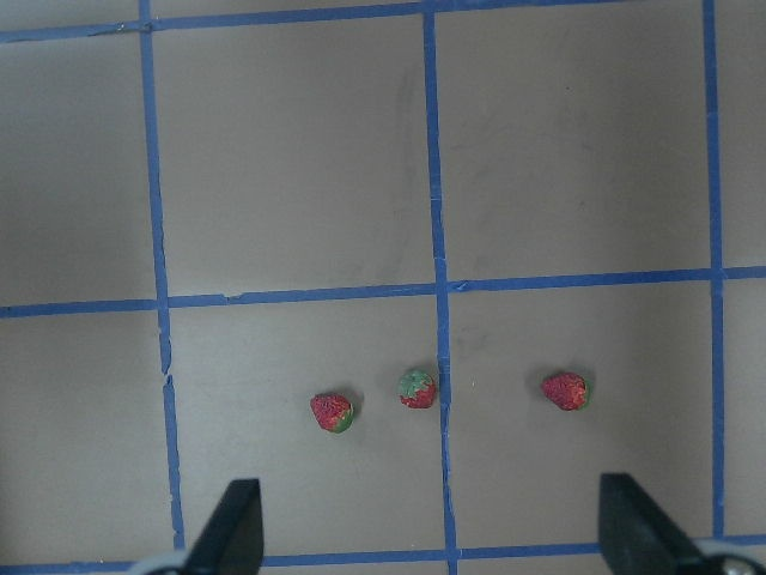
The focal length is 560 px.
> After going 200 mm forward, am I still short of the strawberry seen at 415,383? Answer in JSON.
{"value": true}
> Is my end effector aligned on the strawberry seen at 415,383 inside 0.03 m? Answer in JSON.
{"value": false}
